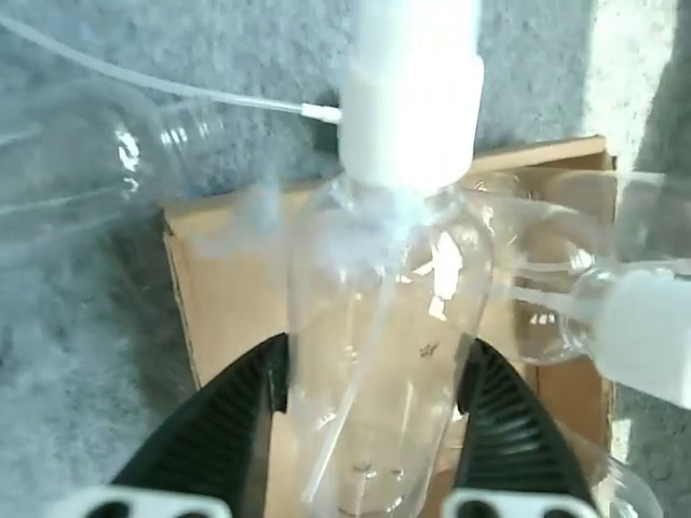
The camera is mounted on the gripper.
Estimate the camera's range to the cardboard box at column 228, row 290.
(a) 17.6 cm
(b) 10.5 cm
(a)
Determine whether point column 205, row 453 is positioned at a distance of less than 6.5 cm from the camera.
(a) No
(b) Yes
(a)
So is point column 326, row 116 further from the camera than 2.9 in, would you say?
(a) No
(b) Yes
(b)
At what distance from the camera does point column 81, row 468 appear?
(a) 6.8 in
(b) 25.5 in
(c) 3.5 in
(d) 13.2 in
(a)
